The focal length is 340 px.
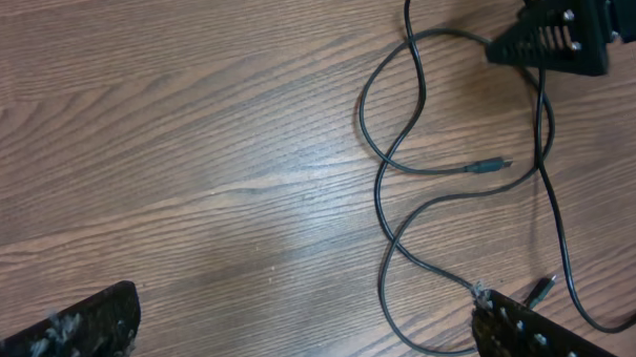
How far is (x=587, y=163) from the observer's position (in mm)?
359

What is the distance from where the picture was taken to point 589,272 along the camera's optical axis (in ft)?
1.122

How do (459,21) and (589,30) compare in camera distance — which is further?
(459,21)

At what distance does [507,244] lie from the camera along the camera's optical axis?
0.337 metres

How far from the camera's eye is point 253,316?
0.988 feet

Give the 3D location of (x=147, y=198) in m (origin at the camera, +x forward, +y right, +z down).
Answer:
(0.306, -0.155, 0.019)

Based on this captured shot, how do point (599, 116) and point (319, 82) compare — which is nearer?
point (319, 82)

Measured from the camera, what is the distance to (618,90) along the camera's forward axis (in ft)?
1.232

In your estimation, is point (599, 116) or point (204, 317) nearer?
point (204, 317)

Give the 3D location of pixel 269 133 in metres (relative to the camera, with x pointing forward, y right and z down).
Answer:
(0.327, -0.046, -0.043)

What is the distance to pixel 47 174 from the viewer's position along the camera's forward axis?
0.300 meters

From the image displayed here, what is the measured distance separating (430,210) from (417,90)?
0.122 m

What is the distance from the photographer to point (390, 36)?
35.6 cm

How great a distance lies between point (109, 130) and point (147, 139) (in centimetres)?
3.5

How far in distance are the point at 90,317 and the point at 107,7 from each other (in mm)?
359

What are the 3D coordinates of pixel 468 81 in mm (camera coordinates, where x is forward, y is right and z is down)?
(358, 157, -101)

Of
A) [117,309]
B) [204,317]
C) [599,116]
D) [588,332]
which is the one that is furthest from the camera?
[599,116]

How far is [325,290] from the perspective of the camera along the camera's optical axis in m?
0.311

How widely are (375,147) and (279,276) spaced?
0.152m

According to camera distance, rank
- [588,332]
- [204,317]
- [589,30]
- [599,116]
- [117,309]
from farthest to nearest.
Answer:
[599,116] → [588,332] → [204,317] → [589,30] → [117,309]

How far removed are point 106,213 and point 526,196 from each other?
40.2 cm

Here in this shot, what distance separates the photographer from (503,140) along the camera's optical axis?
353 millimetres

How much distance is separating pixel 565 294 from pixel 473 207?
124 mm
